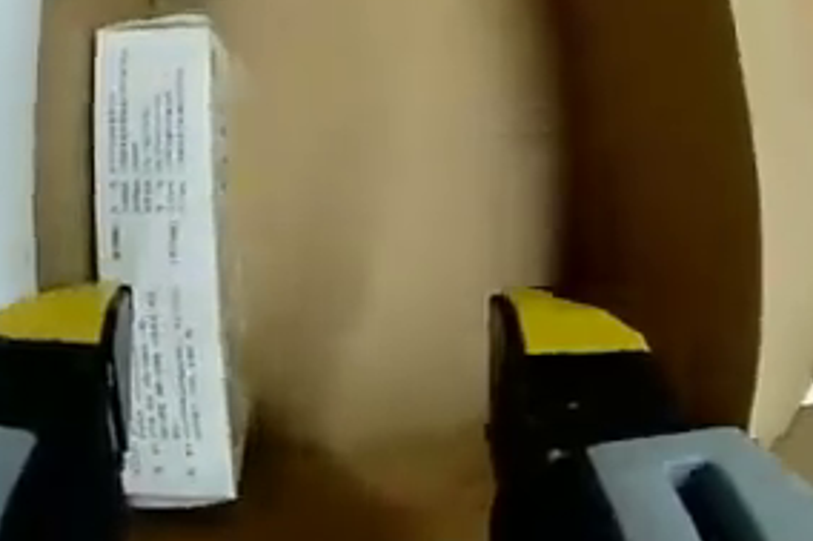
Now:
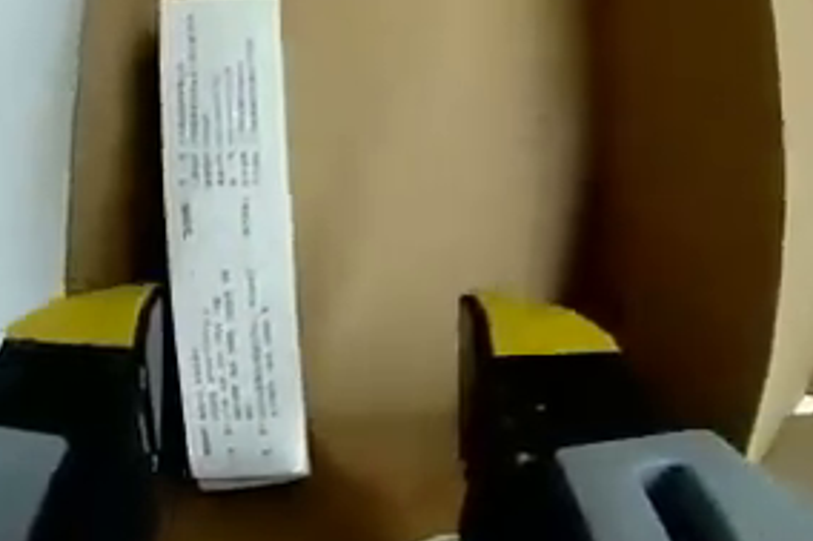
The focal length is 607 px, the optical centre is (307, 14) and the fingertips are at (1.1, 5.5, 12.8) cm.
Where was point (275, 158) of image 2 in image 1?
[201, 183]
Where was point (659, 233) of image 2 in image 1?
[641, 227]
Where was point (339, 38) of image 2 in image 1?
[301, 74]
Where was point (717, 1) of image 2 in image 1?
out of view
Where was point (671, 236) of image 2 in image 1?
[652, 230]
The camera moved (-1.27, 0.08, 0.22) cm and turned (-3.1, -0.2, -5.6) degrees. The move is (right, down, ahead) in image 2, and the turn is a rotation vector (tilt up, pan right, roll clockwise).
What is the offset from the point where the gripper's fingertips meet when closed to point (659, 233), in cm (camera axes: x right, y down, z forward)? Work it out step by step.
In image 1: (641, 227)
Lens distortion: too large to triangulate
Depth by eye ≈ 15.4 cm
Right of the camera ≈ 10.7 cm
Down from the camera ≈ 6.7 cm
Offset = (right, down, depth) - fingertips = (10.7, 6.7, 15.4) - (1.1, 5.5, 12.8) = (9.6, 1.2, 2.6) cm
Between the fingers? no
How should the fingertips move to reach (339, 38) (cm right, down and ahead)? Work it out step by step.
In image 1: (301, 74)
Lens distortion: small
Corrected for the turn = (301, 74) rotated by (3.1, 0.2, 5.6) degrees = (299, 40)
Disparity in x = 299 - 339 = -40 px
Pixels from centre = 299 - 307 = -8 px
Depth = (focal length · move right - pixels from centre · move ahead) / disparity = (607 · (-1.27) - (-8) · 0.22) / (-40) = (-770.89 - (-1.76)) / (-40) = -769.13 / (-40) = 19.2 cm
Right of the camera = (x - centre x) · depth / focal length = (339 - 307) · 19.2 / 607 = 1.0 cm
Down from the camera = (y - centre y) · depth / focal length = (38 - 14) · 19.2 / 607 = 0.8 cm
Offset = (right, down, depth) - fingertips = (1.0, 0.8, 19.2) - (1.1, 5.5, 12.8) = (-0.1, -4.7, 6.4) cm
Between the fingers? no
